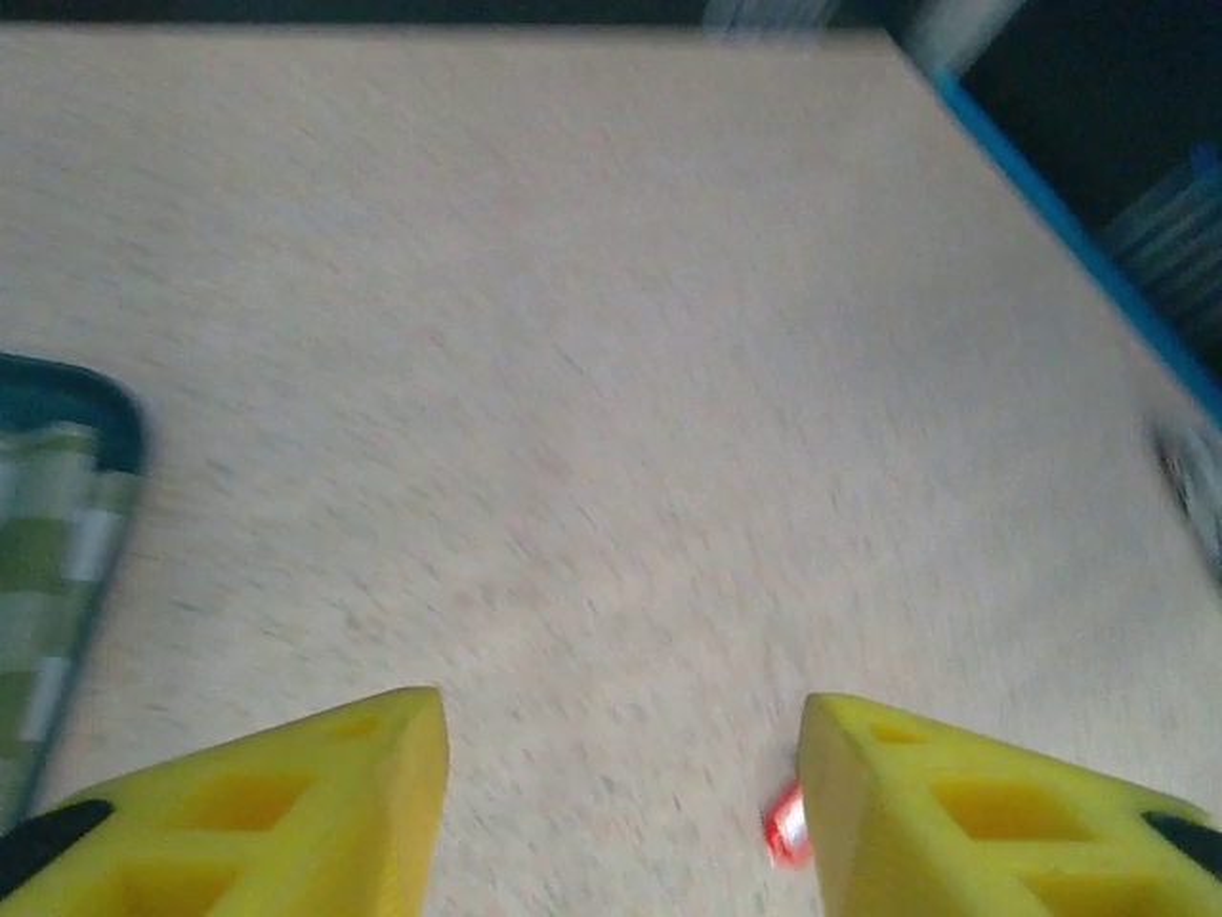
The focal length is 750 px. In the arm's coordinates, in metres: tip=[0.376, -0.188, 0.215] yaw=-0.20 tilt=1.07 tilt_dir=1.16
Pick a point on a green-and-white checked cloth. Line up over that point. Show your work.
Green-and-white checked cloth: pixel (65, 514)
Going straight down, the gripper lands at: (415, 845)
Error right in the picture ≈ -0.137 m
Error up in the picture ≈ 0.095 m
Picture right, in the arm's axes = (cos(yaw), sin(yaw)) = (cos(-0.20), sin(-0.20)) = (0.980, -0.199)
Picture up, in the arm's axes = (-sin(yaw), cos(yaw)) = (0.199, 0.980)
Move = error right · picture right + error up · picture up = -0.137 · (0.980, -0.199) + 0.095 · (0.199, 0.980) = (-0.115, 0.120) m
Goal = tip + move = (0.376, -0.188) + (-0.115, 0.120) = (0.261, -0.068) m
Length of the move = √((-0.115)² + 0.120²) = 0.166 m
Lined up already (within 0.02 m)? 0.166 ≥ 0.02, so no
